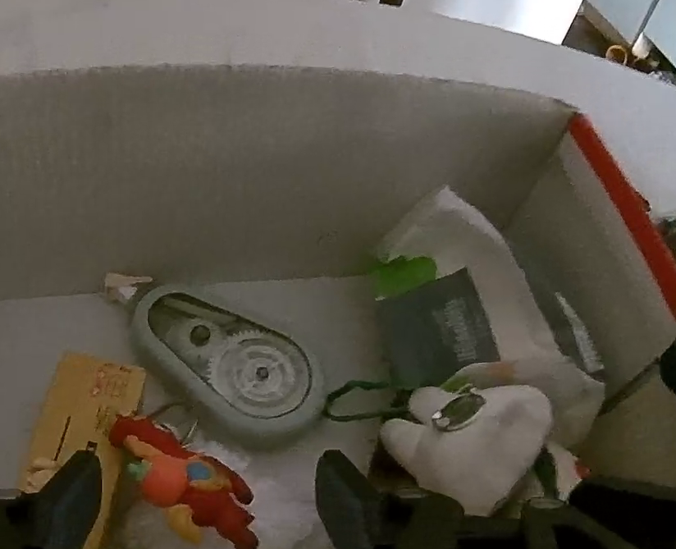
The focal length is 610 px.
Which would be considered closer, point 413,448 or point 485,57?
point 413,448

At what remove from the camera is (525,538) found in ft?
0.271

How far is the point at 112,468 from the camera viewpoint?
0.567 feet

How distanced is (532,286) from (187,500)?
14.0 cm

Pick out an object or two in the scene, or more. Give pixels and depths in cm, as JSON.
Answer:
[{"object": "open cardboard box", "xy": [200, 165], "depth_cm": 20.8}, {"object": "folded plastic bag", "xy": [454, 263], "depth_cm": 23.8}, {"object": "white pouch", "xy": [471, 436], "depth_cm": 18.6}, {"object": "grey correction-tape dispenser", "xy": [233, 366], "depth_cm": 22.5}, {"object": "yellow card", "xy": [85, 403], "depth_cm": 18.1}]

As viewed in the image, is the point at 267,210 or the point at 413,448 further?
the point at 267,210

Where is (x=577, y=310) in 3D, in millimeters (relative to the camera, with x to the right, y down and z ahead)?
(99, 13, 240)

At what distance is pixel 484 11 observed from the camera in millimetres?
1273

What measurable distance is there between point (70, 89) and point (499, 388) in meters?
0.167

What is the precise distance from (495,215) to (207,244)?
12.9 cm

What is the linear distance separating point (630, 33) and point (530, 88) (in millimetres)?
2554

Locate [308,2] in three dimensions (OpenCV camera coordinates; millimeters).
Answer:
(-15, -209, 442)

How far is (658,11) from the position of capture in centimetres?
227.3

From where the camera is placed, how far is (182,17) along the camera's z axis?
0.388 metres

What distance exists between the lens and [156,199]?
0.214m

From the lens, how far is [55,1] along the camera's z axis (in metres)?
0.372

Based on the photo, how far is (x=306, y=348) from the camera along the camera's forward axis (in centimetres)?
23.8

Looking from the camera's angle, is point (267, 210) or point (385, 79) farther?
point (267, 210)
